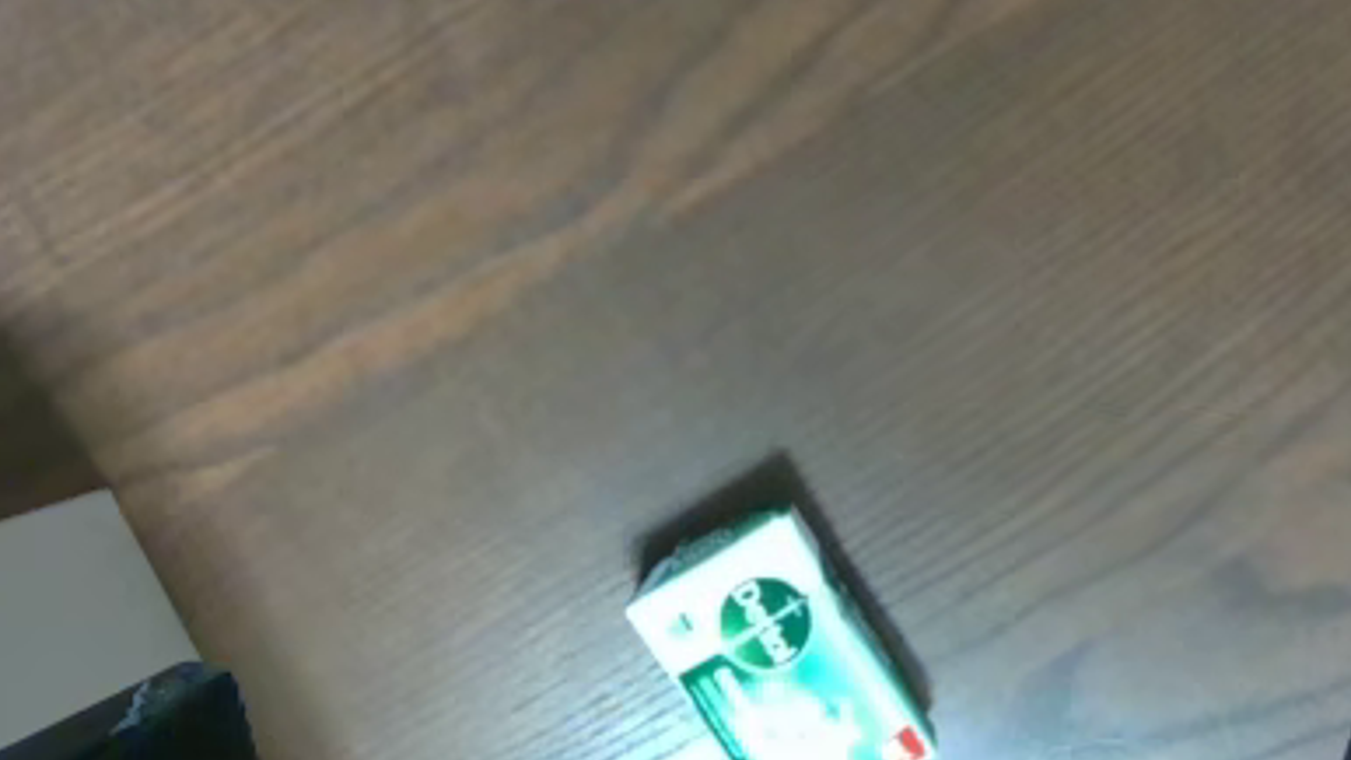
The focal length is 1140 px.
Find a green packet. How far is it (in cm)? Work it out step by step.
Pixel: (747, 621)
Endpoints: (704, 717), (861, 617)
Apparent size = sqrt((861 - 704)^2 + (717 - 617)^2) = 186 px
Actual size ≈ 5.4 cm
Depth = focal length * actual size / apparent size = 1140 * 5.4 / 186 = 33.1 cm
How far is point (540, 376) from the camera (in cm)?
35.2
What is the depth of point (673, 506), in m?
0.35
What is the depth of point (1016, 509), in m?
0.35
